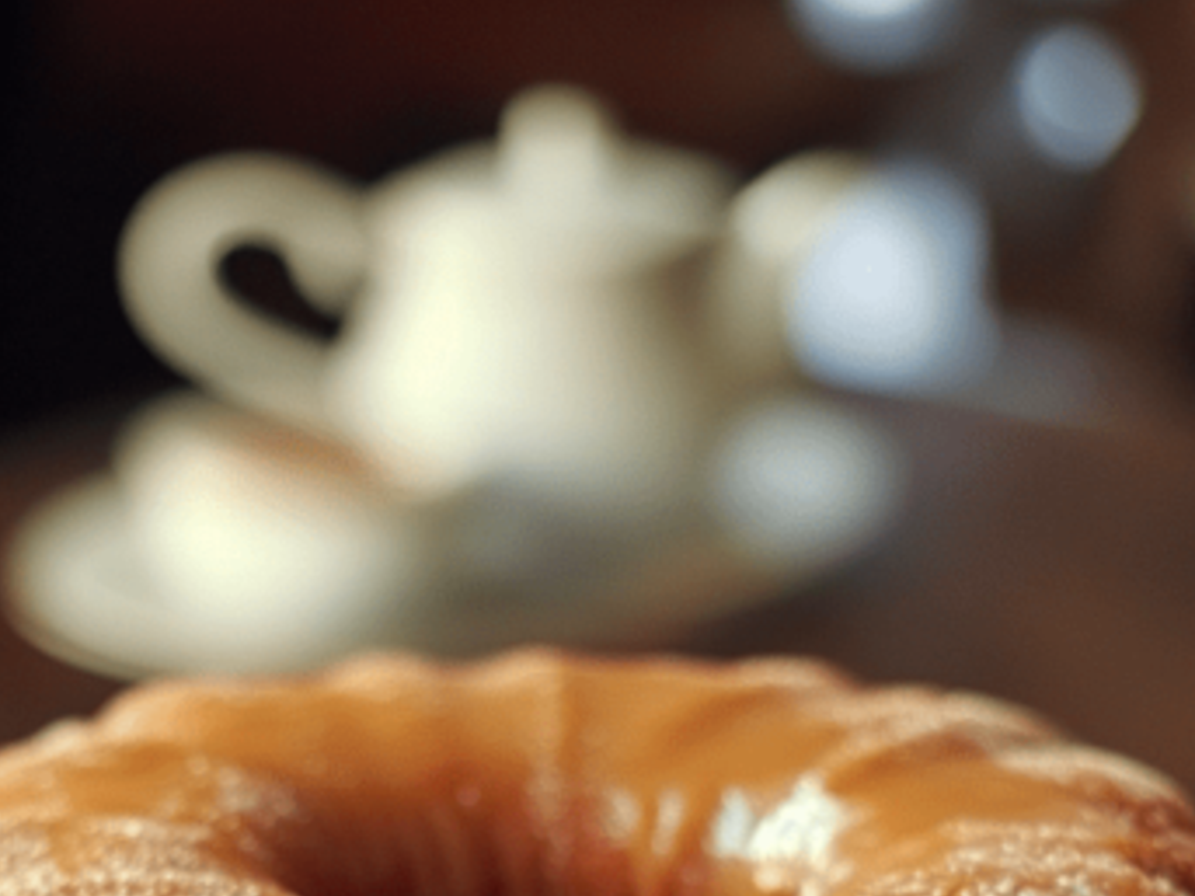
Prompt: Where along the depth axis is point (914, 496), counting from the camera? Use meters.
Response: 1.637

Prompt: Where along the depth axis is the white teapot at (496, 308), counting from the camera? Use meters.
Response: 1.561

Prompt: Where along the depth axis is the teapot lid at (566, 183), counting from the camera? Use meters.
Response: 1.603

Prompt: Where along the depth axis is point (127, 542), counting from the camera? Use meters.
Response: 1.563

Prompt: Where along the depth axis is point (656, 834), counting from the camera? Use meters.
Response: 1.093

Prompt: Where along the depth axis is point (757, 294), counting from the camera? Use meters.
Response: 1.594

